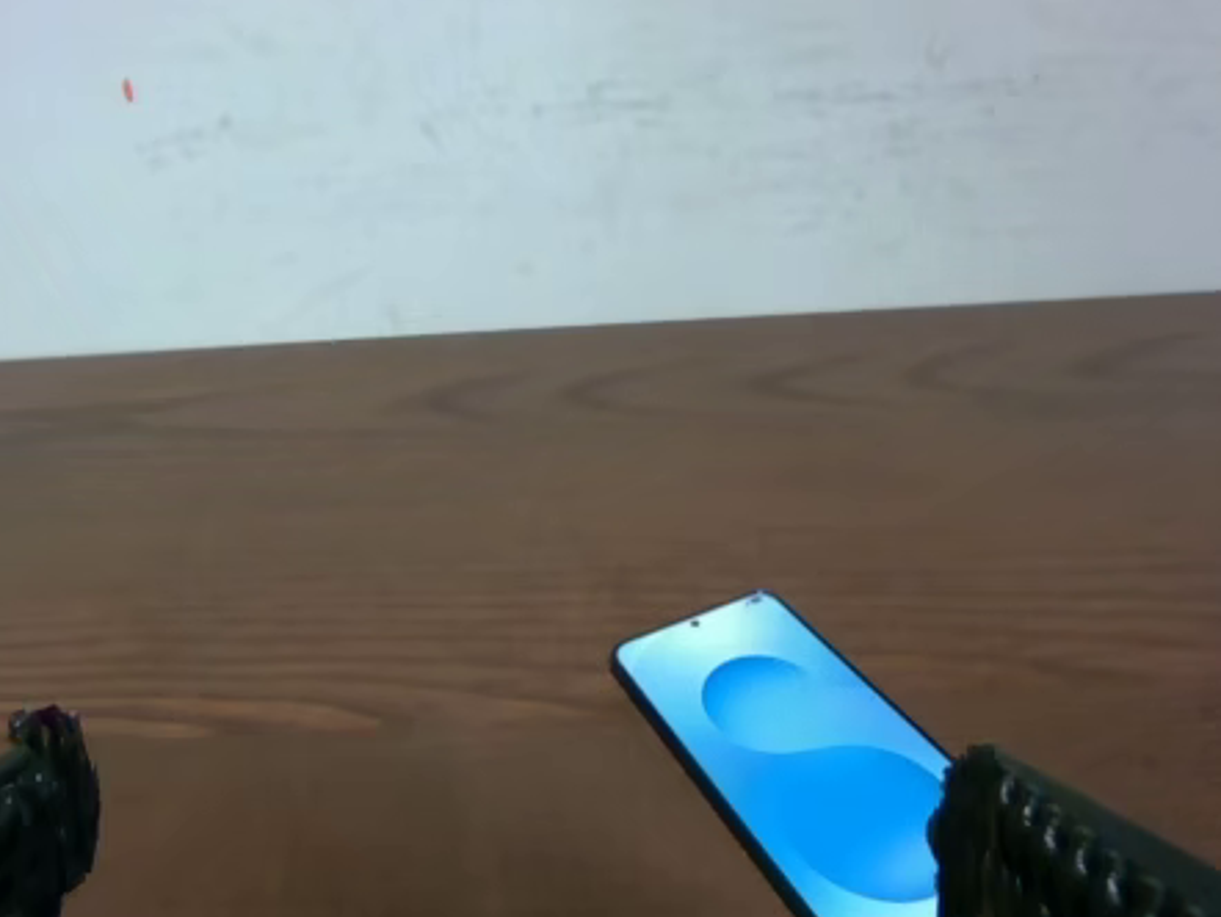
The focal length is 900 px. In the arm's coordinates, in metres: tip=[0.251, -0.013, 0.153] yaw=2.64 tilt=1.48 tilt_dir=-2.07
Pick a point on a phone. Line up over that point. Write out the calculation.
Phone: at (813, 763)
Going straight down, the gripper lands: below the image
Gap right in the image ≈ 0.090 m
Gap up in the image ≈ 0.134 m
Image right, in the arm's axes = (cos(yaw), sin(yaw)) = (cos(2.64), sin(2.64)) = (-0.877, 0.481)
Image up, in the arm's axes = (-sin(yaw), cos(yaw)) = (-0.481, -0.877)
Move = gap right × image right + gap up × image up = 0.090 × (-0.877, 0.481) + 0.134 × (-0.481, -0.877) = (-0.143, -0.074) m
Goal = tip + move = (0.251, -0.013) + (-0.143, -0.074) = (0.108, -0.087) m
Distance to move = √((-0.143)² + (-0.074)²) = 0.161 m
Lined up already (within 0.02 m)? 0.161 ≥ 0.02, so no
